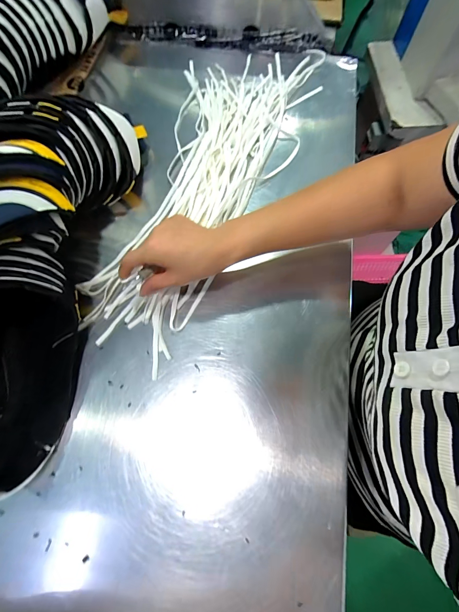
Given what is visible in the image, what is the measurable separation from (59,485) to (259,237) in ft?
1.152

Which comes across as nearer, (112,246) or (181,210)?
(181,210)

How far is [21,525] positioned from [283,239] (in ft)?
1.375

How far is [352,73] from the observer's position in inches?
22.65

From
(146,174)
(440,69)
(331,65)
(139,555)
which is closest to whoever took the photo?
(139,555)

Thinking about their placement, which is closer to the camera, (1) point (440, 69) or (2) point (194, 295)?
(2) point (194, 295)

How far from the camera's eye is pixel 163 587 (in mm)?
304

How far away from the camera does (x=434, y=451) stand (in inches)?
7.36

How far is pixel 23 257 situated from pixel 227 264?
0.713 feet

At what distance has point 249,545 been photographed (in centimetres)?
31.5

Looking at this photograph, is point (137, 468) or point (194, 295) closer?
point (137, 468)

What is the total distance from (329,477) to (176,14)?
2.643ft

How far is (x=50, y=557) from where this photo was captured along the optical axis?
31.3 cm

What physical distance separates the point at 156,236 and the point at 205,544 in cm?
32.9

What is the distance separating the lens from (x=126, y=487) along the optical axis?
335mm

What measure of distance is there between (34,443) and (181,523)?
18.4 cm

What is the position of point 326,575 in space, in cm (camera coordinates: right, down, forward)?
(9.7, 27.0, 30.5)

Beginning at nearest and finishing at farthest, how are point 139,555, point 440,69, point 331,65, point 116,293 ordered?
point 139,555 < point 116,293 < point 331,65 < point 440,69

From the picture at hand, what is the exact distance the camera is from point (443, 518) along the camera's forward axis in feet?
0.583

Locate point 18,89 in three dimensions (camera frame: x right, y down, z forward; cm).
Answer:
(-32.9, -33.7, 47.5)

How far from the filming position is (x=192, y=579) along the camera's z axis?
30.6 cm

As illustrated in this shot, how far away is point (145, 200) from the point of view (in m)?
0.488

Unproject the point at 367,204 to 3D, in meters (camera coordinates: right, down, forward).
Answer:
(0.146, -0.107, 0.322)
